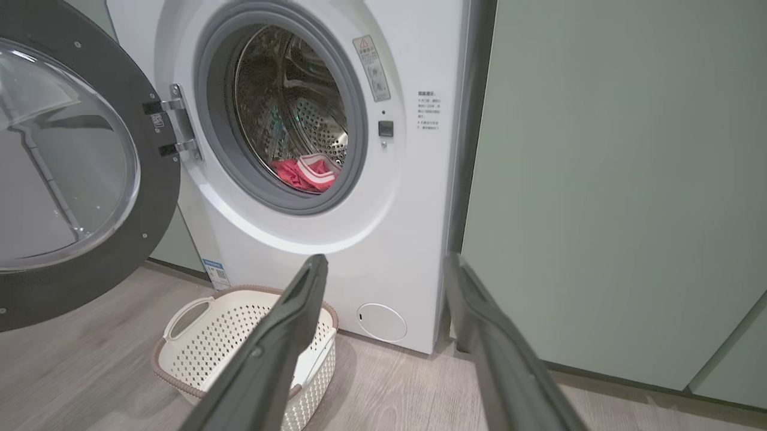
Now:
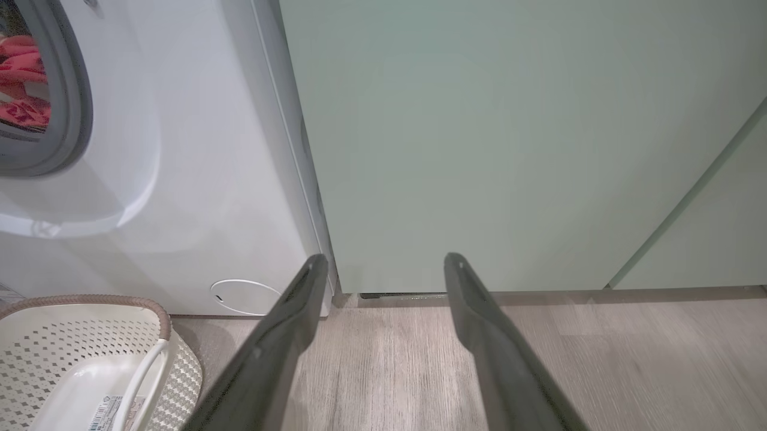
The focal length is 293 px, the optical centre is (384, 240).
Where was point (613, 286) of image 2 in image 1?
[694, 389]
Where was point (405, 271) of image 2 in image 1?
hidden
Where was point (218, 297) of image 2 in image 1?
[360, 316]
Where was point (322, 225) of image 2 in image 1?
hidden
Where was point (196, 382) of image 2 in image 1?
[331, 373]
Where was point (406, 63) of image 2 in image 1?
[536, 195]
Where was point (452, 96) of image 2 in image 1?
[562, 214]
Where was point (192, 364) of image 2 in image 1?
[333, 358]
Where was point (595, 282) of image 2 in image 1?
[675, 383]
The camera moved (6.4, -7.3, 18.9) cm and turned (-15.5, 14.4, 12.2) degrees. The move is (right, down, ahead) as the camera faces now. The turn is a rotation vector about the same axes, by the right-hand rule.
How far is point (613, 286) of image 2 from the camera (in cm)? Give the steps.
Same point in image 1: (694, 389)
Lens distortion: too large to triangulate
Estimated depth ≈ 47.2 cm
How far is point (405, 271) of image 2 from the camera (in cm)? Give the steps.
Same point in image 1: hidden, so can't triangulate
Estimated depth ≈ 43.5 cm
